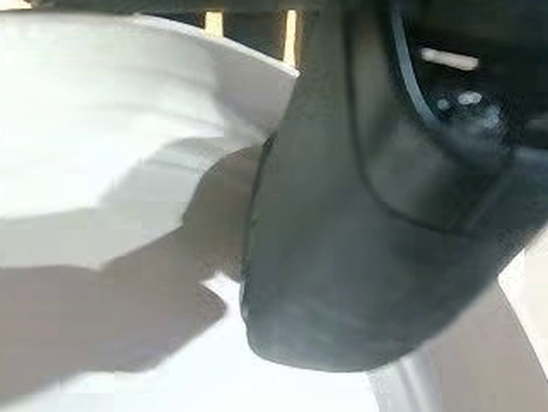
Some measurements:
- How far does the camera sit from pixel <246, 406>?
[a] 11.1 cm
[b] 18.9 cm
- [a] 11.1 cm
- Distance between pixel <87, 53> and pixel <439, 404> please
[a] 30.5 cm
[b] 10.5 cm
[c] 17.9 cm
- [b] 10.5 cm
- For this image, determine the depth of pixel <40, 238>.
[a] 16.2 cm
[b] 10.2 cm
- [b] 10.2 cm
- How much distance lies between pixel <171, 159> and pixel <40, 238>, point to point?
[a] 3.0 cm
[b] 5.7 cm
[c] 1.6 cm
- [a] 3.0 cm
- Is it more than 19 cm from the camera to pixel <185, 50>?
[a] No
[b] Yes
- [a] No
